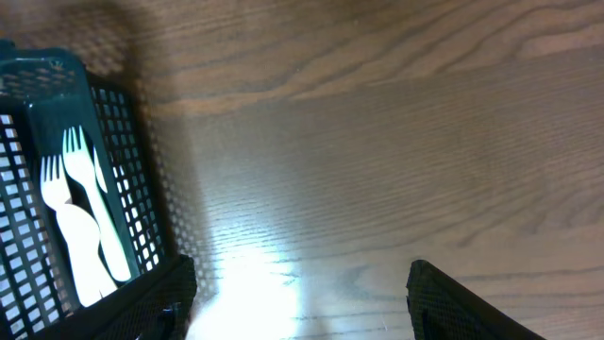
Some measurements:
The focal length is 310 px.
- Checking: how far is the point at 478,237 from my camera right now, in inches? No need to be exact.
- About 13 in from the camera.
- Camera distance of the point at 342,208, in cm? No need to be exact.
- About 31 cm.
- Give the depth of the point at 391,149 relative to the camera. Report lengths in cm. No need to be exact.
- 30 cm.
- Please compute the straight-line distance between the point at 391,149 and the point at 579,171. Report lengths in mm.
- That's roughly 196 mm.
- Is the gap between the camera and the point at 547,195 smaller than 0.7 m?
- yes
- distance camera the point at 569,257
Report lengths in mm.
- About 322 mm from the camera.
